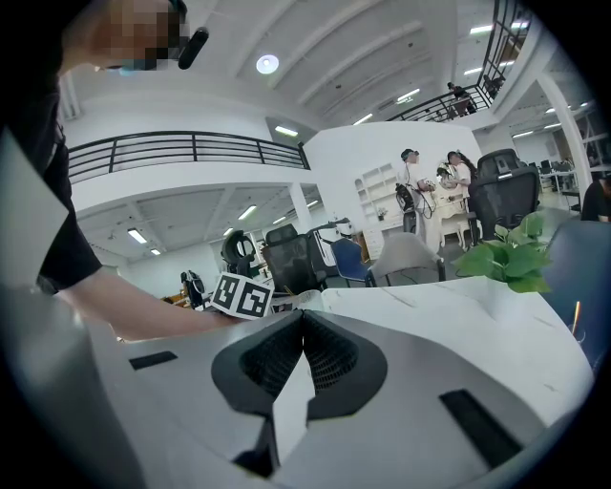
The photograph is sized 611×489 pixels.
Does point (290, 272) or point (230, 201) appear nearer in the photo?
point (290, 272)

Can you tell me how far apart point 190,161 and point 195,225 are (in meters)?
2.805

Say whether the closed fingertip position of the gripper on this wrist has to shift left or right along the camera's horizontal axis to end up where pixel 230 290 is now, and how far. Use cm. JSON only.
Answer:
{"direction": "left", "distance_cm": 11.1}

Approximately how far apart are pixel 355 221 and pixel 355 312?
10.541 feet

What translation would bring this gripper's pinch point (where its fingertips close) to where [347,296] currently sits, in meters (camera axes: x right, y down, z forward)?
(0.159, 0.152, 0.399)

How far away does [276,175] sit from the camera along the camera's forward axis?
9.966 feet

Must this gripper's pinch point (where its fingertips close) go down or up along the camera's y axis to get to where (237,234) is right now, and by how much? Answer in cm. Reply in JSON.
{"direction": "up", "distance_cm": 8.8}

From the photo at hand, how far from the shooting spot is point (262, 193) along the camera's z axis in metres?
3.955

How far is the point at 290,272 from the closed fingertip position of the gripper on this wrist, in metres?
1.338

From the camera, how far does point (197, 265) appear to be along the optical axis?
5.318 m

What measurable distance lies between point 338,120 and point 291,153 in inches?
164.75

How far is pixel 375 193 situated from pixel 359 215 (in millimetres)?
625

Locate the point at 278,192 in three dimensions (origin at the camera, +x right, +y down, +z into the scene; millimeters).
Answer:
(-870, -1528, 4327)

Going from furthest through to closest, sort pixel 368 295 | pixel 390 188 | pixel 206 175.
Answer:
1. pixel 390 188
2. pixel 206 175
3. pixel 368 295

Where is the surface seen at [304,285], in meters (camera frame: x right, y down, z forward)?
(-0.021, 0.429, 1.377)

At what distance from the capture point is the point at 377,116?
510.9 centimetres

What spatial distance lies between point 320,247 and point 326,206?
1511 mm

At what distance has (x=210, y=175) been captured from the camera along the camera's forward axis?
2046mm

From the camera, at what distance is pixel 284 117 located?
376.4 cm

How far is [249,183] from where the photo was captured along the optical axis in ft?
8.688

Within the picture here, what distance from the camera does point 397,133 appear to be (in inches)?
90.40

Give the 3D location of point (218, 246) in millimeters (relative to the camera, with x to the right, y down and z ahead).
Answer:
(-4062, 257, 6054)

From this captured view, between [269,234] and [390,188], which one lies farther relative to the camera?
[390,188]

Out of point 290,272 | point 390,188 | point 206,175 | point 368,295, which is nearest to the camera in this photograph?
point 368,295

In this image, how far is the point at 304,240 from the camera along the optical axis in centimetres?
145.2

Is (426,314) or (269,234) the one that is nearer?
(426,314)

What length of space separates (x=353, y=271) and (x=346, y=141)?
3.167 metres
